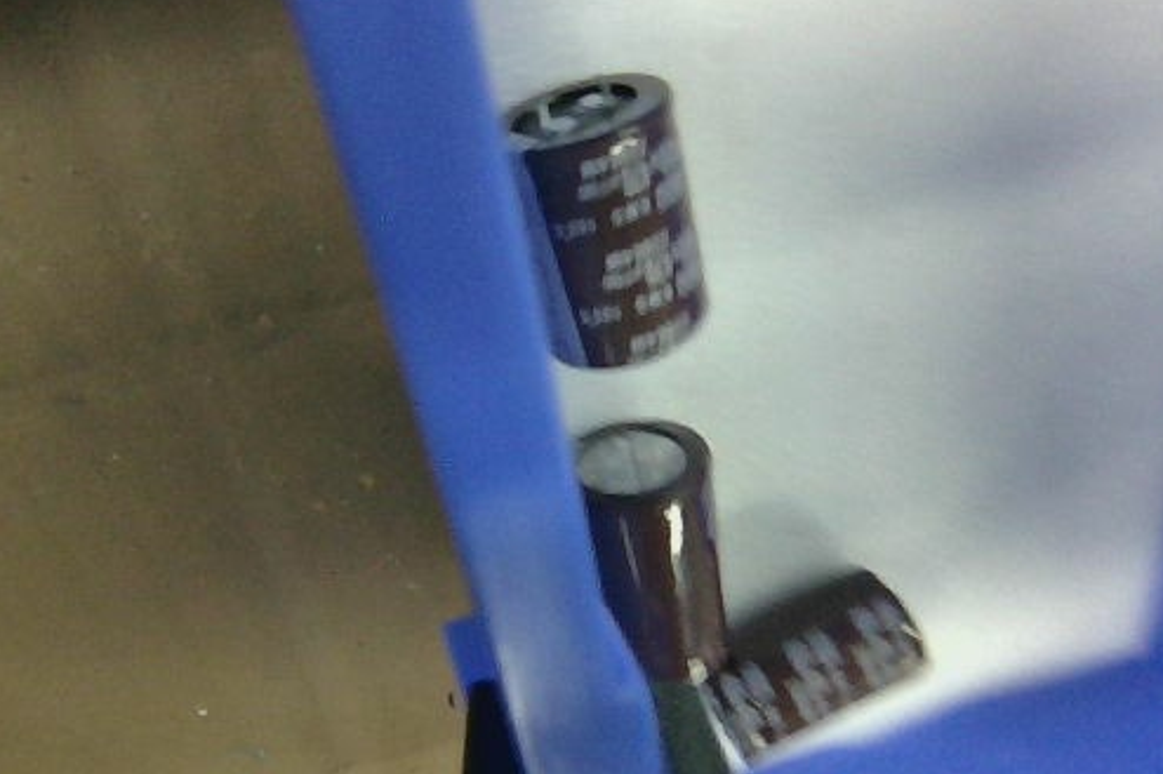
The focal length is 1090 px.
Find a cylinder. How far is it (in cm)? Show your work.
Position in the image: (599, 170)
Endpoints: (583, 82), (636, 361)
Span in pixels = sqrt((636 - 583)^2 + (361 - 82)^2) = 284 px
Physical span: about 5.5 cm
Distance from the camera = focal length * physical span / span in pixels = 1090 * 5.5 / 284 = 21.1 cm
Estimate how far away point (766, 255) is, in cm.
24.7
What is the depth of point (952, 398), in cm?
27.7
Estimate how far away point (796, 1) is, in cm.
21.9
